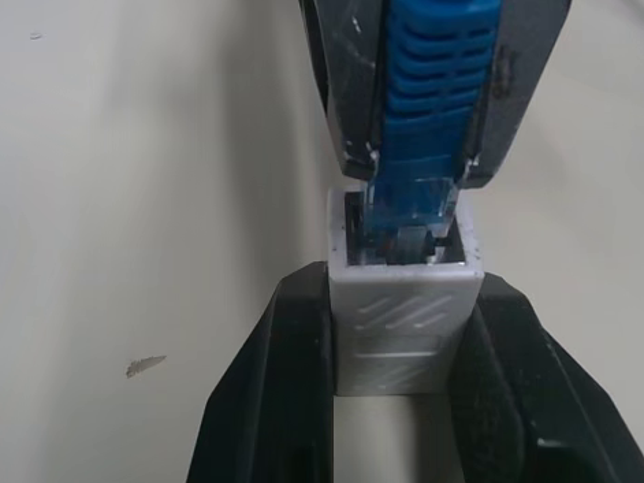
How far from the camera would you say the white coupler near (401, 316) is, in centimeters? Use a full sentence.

The camera sees the white coupler near (401, 316) at a depth of 7.5 cm.

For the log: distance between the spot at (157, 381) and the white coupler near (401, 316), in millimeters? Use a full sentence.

A straight line from the spot at (157, 381) to the white coupler near (401, 316) would be 50 mm long.

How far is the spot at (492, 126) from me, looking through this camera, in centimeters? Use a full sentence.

Relative to the camera, the spot at (492, 126) sits at a depth of 6.1 cm.

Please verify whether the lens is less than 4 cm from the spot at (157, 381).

no

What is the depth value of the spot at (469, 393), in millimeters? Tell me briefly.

The spot at (469, 393) sits 74 mm from the camera.

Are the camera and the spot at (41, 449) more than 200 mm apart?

no

